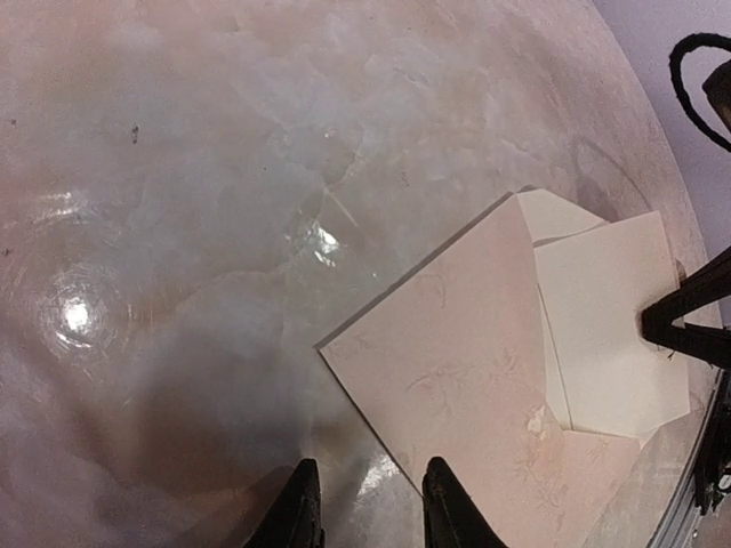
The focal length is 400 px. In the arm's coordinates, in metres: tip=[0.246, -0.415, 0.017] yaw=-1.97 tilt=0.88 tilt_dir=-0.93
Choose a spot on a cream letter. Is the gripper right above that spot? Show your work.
Cream letter: at (611, 331)
Where the gripper would land: (352, 467)
Error right in the image ≈ 0.127 m
Error up in the image ≈ 0.039 m
Image right, in the arm's axes = (cos(yaw), sin(yaw)) = (cos(-1.97), sin(-1.97)) = (-0.389, -0.921)
Image up, in the arm's axes = (-sin(yaw), cos(yaw)) = (0.921, -0.389)
Move = error right * image right + error up * image up = 0.127 * (-0.389, -0.921) + 0.039 * (0.921, -0.389) = (-0.013, -0.132) m
Target = tip + move = (0.246, -0.415) + (-0.013, -0.132) = (0.233, -0.547) m
Distance to move = sqrt((-0.013)^2 + (-0.132)^2) = 0.133 m
Lined up (within 0.02 m)? 0.133 >= 0.02, so no
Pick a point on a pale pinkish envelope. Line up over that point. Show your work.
Pale pinkish envelope: at (457, 365)
Where the gripper would land: (352, 467)
Error right in the image ≈ 0.038 m
Error up in the image ≈ 0.029 m
Image right, in the arm's axes = (cos(yaw), sin(yaw)) = (cos(-1.97), sin(-1.97)) = (-0.389, -0.921)
Image up, in the arm's axes = (-sin(yaw), cos(yaw)) = (0.921, -0.389)
Move = error right * image right + error up * image up = 0.038 * (-0.389, -0.921) + 0.029 * (0.921, -0.389) = (0.012, -0.046) m
Target = tip + move = (0.246, -0.415) + (0.012, -0.046) = (0.258, -0.461) m
Distance to move = sqrt(0.012^2 + (-0.046)^2) = 0.048 m
Lined up already (within 0.02 m)? 0.048 >= 0.02, so no
